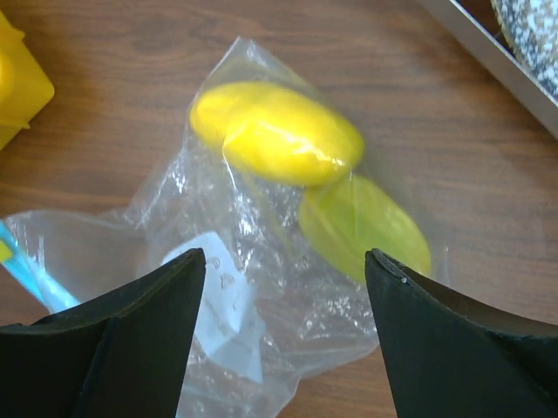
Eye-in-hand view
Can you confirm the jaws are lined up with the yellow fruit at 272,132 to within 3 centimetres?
yes
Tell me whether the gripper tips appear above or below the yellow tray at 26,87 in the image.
In the image, the gripper tips are below the yellow tray at 26,87.
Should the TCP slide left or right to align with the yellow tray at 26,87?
The side of the gripper that the yellow tray at 26,87 is on is the left.
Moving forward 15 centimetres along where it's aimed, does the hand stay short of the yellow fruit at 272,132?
no
